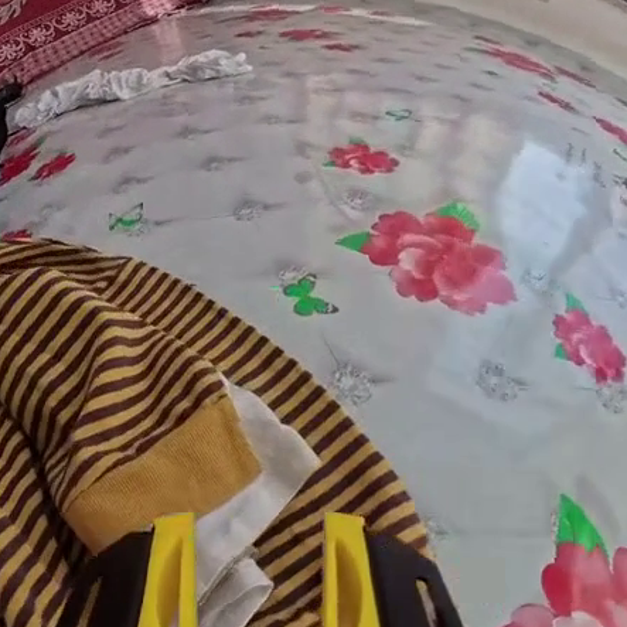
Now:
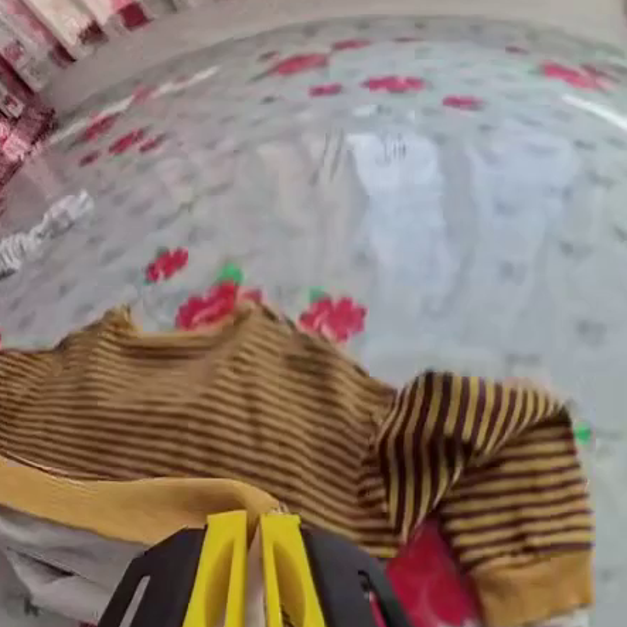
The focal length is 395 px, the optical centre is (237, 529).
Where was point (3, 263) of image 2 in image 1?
[108, 90]
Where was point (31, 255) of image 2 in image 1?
[150, 91]
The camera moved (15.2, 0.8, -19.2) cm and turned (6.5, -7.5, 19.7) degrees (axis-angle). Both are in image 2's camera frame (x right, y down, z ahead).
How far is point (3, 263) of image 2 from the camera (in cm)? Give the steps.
In image 1: (108, 90)
Lens distortion: too large to triangulate
Depth by eye: about 76.9 cm
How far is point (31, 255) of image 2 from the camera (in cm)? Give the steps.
In image 1: (150, 91)
Lens distortion: too large to triangulate
Depth by eye: about 75.5 cm
